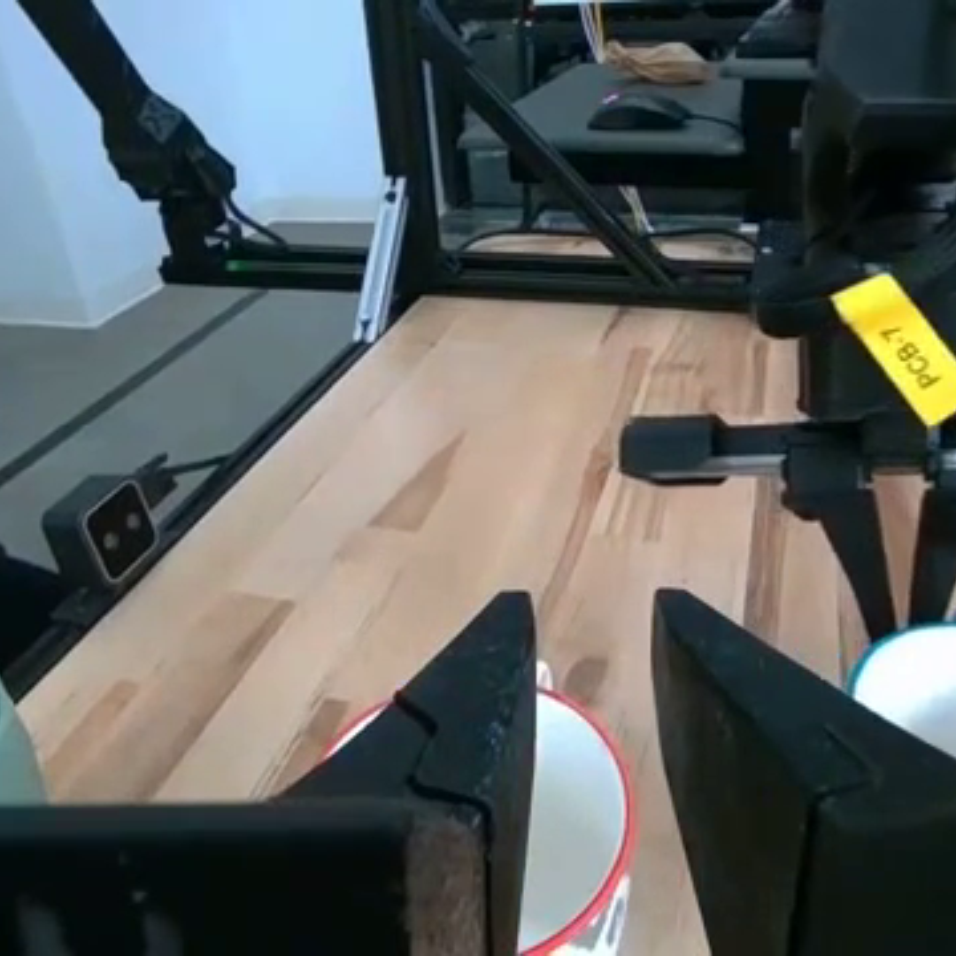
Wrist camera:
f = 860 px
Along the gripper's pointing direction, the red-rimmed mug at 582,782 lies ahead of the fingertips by eighty-four millimetres.
